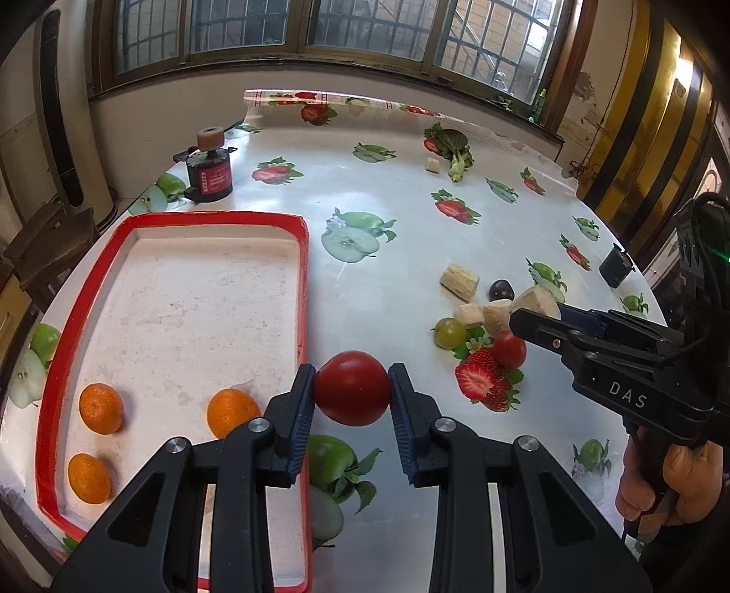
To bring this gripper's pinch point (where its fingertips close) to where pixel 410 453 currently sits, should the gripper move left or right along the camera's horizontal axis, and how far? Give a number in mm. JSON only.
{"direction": "right", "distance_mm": 17}

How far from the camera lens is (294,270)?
0.255m

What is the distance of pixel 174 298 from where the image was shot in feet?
0.690

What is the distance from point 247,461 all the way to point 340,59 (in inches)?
57.43

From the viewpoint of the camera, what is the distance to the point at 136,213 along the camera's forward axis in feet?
0.844

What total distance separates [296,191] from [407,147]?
0.310 m

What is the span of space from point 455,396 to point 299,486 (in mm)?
133

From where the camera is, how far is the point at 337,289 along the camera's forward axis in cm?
25.0

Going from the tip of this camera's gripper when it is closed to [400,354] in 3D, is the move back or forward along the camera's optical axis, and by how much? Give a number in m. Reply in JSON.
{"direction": "forward", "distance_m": 0.089}

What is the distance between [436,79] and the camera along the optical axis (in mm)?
969

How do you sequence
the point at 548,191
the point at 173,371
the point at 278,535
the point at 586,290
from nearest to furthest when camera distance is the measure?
the point at 278,535
the point at 173,371
the point at 586,290
the point at 548,191

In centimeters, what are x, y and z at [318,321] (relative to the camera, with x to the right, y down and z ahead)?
(-2.7, 1.8, 22.7)

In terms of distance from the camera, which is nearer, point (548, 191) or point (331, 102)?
point (331, 102)

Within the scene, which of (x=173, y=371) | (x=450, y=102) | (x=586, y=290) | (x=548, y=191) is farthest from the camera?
(x=450, y=102)

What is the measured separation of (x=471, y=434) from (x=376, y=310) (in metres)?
0.174

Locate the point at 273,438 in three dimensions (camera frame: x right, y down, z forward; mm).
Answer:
(-23, 42, 75)

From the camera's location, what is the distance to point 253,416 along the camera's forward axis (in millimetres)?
149

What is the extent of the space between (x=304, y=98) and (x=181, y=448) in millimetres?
547

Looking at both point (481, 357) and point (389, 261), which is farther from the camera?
point (389, 261)

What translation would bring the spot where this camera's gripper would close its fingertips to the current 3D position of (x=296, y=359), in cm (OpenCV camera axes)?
(-4.0, 0.9, 6.9)

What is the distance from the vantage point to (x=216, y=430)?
0.137 metres

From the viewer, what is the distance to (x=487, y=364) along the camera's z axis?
224 mm

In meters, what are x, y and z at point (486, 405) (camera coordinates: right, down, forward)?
(0.110, 0.086, 0.199)

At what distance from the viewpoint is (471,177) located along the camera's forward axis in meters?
0.480

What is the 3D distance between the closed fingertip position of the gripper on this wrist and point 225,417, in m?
0.078

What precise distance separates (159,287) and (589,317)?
0.349 m

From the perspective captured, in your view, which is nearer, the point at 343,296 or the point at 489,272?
the point at 343,296
